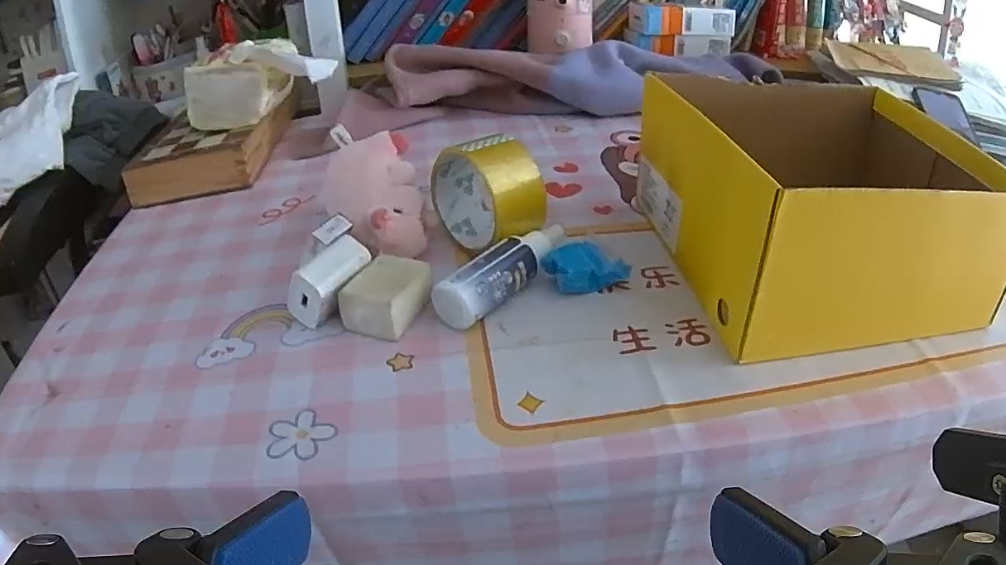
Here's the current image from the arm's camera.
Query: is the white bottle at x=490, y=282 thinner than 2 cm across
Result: no
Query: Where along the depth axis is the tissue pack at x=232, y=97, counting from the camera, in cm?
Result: ~56.7 cm
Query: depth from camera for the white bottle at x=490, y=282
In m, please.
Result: ~0.390 m
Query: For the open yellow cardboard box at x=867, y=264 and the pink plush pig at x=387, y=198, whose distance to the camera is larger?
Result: the pink plush pig
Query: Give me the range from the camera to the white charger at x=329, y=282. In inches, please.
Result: ~14.9 in
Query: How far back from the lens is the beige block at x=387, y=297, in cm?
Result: ~37.8 cm
